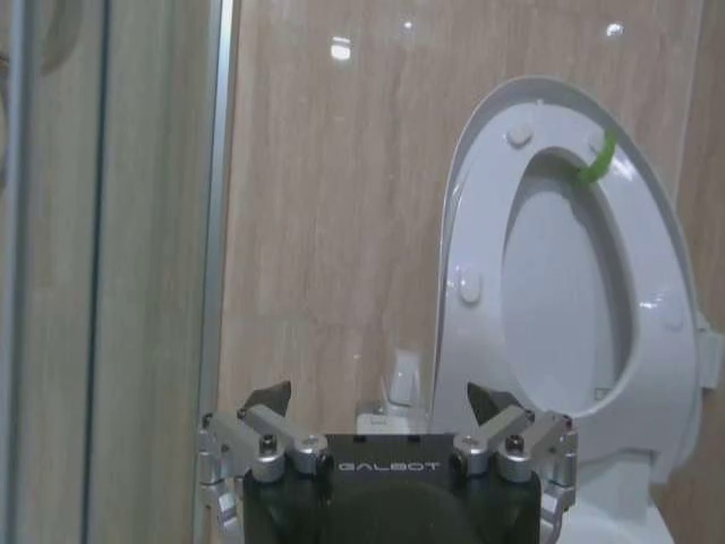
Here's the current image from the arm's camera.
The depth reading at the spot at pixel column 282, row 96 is 805 millimeters.
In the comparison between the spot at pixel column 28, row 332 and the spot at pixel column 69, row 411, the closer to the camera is the spot at pixel column 28, row 332.
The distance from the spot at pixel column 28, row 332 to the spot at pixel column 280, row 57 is 617 millimeters.
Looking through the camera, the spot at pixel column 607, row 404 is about 511 millimeters away.
